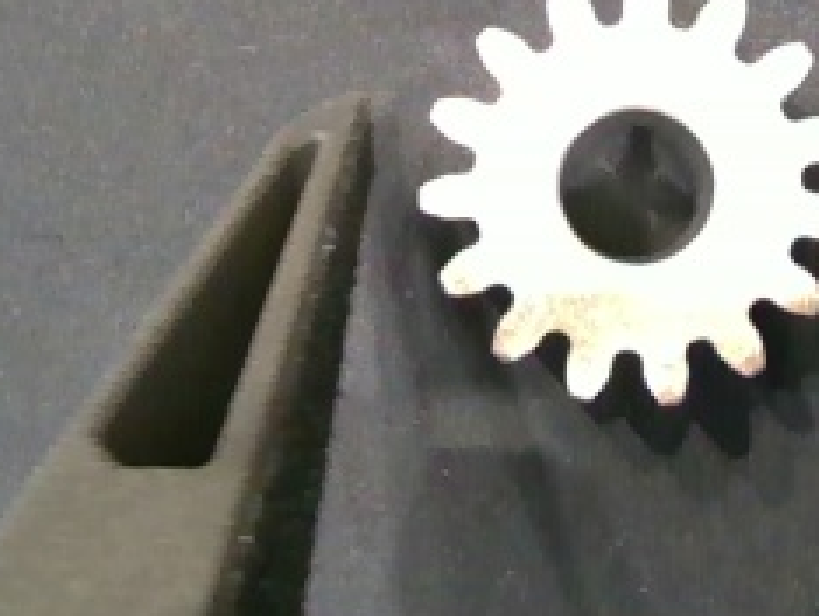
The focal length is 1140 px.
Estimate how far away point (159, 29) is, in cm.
13.7
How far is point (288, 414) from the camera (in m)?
0.082
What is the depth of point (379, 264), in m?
0.135
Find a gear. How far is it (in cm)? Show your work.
Pixel: (649, 68)
Endpoints: (623, 10), (652, 394)
Size in the image = √((652 - 623)² + (394 - 10)²) = 385 px
Real size ≈ 3.7 cm
Depth = focal length × real size / size in the image = 1140 × 3.7 / 385 = 11.0 cm
